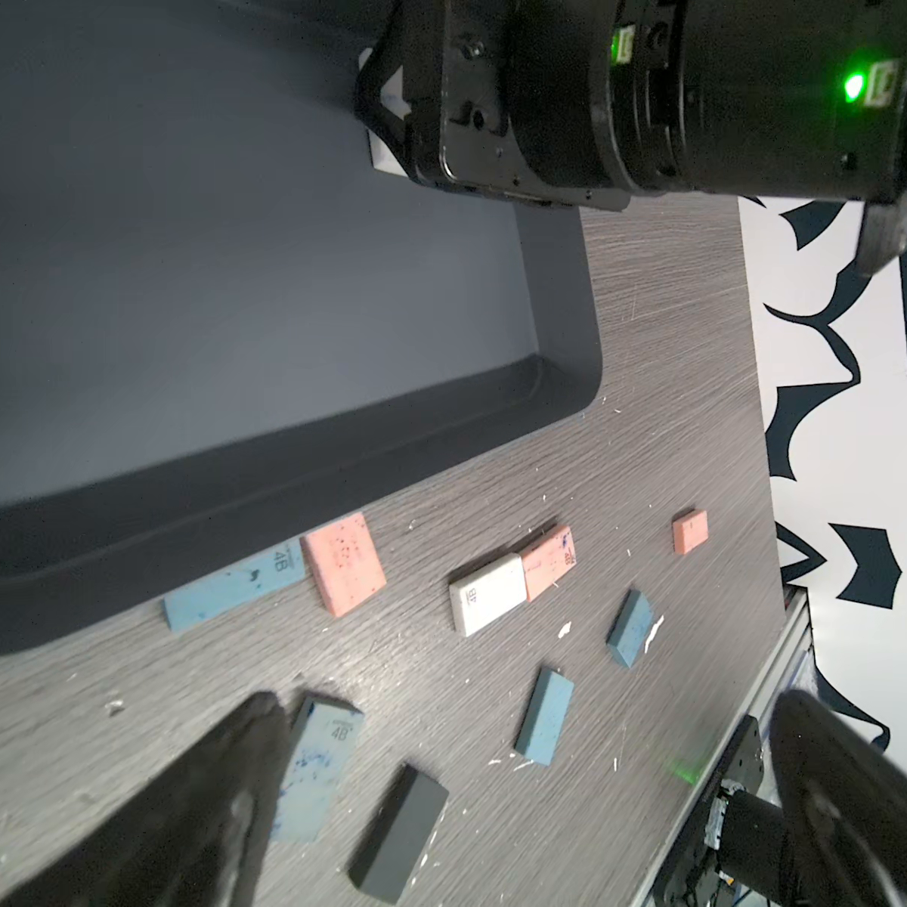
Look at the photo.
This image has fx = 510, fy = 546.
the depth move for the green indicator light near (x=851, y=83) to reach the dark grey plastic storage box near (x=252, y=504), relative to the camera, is farther
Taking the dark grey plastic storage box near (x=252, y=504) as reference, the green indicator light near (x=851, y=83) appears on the right side in the photo.
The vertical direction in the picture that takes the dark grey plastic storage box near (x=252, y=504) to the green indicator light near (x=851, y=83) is up.
